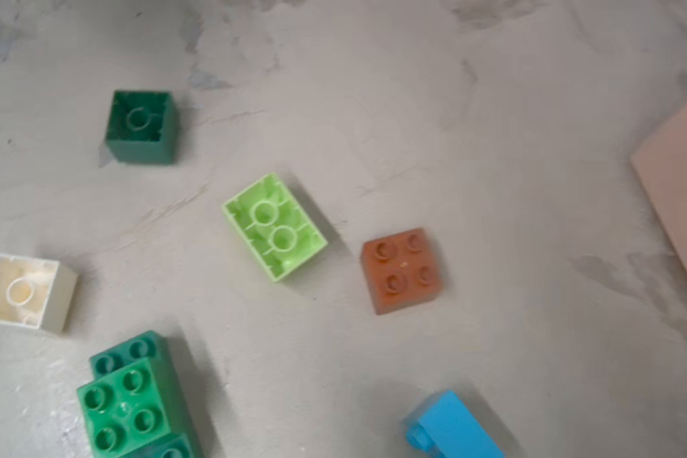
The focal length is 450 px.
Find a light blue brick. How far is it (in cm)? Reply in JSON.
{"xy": [457, 439], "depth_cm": 18.2}
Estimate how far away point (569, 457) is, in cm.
21.0
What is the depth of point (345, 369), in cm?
22.3
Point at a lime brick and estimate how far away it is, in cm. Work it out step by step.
Position in the image: (275, 226)
Opposite edges: (246, 188), (302, 264)
Size in the image = √((302 - 246)² + (264 - 188)²) = 94 px
Physical size ≈ 4.6 cm
Depth = focal length · physical size / size in the image = 450 · 4.6 / 94 = 22.0 cm
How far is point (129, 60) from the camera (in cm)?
28.2
